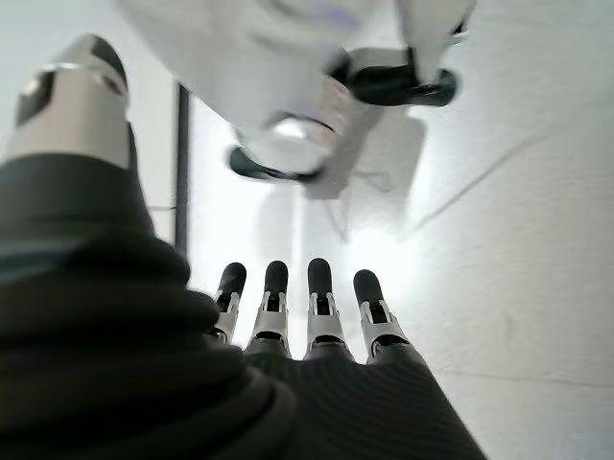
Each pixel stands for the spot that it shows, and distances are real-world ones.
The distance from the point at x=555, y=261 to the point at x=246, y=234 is 55.0 cm.
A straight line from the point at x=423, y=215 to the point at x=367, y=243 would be 11.0 cm long.
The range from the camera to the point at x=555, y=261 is 46.2 cm.
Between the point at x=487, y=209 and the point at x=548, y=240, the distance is 10.5 cm.
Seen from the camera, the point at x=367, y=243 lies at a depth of 54.1 cm.
